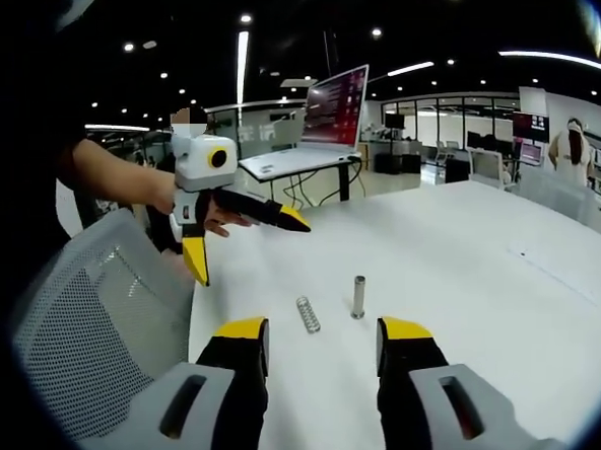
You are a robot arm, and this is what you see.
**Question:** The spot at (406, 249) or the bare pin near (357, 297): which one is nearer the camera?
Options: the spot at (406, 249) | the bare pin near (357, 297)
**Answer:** the bare pin near (357, 297)

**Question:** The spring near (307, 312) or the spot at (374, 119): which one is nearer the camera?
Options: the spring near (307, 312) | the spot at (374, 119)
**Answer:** the spring near (307, 312)

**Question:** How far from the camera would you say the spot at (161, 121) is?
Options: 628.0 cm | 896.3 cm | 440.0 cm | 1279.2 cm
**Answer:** 440.0 cm

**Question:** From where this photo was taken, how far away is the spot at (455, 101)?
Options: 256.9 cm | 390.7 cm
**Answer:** 390.7 cm

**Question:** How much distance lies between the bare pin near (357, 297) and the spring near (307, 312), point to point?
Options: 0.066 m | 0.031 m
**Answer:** 0.066 m

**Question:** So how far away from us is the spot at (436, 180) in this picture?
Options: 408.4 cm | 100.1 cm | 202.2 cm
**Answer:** 408.4 cm

